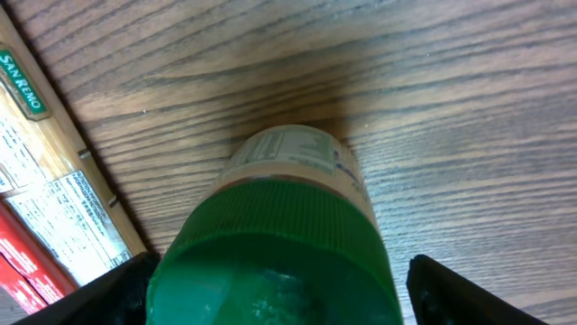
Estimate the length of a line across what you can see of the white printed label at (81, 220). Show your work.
True span ≈ 3.2 cm
Edges: (43, 243), (103, 208)
Span in pixels = √((103 - 43)² + (243 - 208)²) = 69 px
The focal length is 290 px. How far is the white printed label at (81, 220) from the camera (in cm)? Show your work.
Distance = focal length · true span / span in pixels = 290 · 3.2 / 69 = 13.4 cm
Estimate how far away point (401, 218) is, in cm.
15.1
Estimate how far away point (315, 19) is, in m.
0.120
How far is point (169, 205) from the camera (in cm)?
16.2
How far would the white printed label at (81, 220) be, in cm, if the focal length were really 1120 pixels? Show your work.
Distance = focal length · true span / span in pixels = 1120 · 3.2 / 69 = 51.9 cm
